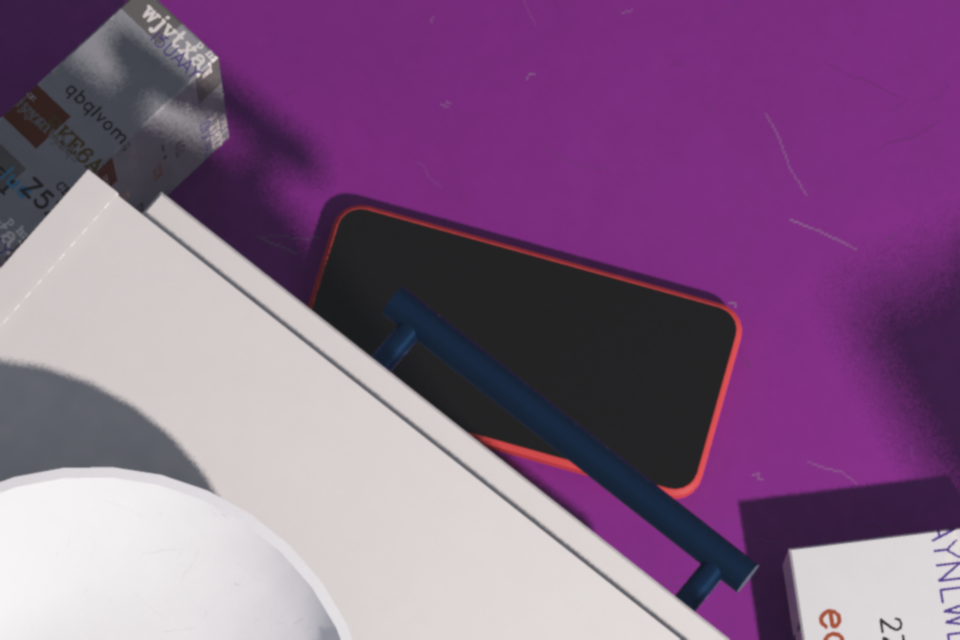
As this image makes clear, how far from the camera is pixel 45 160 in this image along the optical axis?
4.657ft

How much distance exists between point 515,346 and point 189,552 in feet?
1.06

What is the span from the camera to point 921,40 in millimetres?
1528

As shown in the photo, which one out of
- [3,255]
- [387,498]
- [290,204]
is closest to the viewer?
[387,498]

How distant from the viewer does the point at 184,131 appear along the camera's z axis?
146.5cm

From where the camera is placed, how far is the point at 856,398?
1489 millimetres

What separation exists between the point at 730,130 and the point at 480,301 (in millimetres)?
114

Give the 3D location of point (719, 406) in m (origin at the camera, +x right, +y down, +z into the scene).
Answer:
(0.085, 0.031, 1.480)

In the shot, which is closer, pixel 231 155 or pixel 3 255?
pixel 3 255

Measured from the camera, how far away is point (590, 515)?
4.841 ft

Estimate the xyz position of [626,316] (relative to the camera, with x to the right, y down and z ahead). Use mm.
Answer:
(52, -1, 1488)

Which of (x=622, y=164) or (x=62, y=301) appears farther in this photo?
(x=622, y=164)

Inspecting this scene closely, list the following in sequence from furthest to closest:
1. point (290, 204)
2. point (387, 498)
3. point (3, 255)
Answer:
point (290, 204) > point (3, 255) > point (387, 498)

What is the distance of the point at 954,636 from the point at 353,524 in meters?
0.31

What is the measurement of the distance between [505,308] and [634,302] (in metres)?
0.05

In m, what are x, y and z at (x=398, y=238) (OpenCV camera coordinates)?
(-0.029, -0.029, 1.495)

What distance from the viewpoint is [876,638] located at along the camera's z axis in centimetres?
143.7

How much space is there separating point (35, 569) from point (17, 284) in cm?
8.9

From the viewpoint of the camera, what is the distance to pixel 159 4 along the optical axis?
1.44 meters

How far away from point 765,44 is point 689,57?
28 mm

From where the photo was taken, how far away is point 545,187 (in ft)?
4.95

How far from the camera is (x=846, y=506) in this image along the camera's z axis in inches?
58.17
